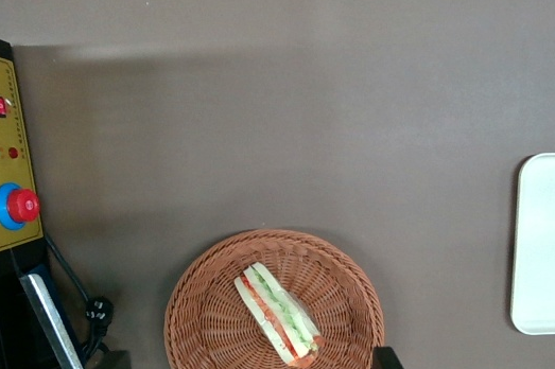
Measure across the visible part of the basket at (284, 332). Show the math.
Physical size ~ 29.0 cm
Edges: (165, 332), (383, 332)
Size in pixels = 383 - 165 = 218 px
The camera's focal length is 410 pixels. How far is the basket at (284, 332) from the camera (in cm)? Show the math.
Depth = focal length * physical size / size in pixels = 410 * 29.0 / 218 = 54.5 cm
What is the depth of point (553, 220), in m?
0.583
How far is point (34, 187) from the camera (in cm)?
54.7
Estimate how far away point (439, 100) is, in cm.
55.5
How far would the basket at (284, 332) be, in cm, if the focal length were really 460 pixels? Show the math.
Depth = focal length * physical size / size in pixels = 460 * 29.0 / 218 = 61.2 cm
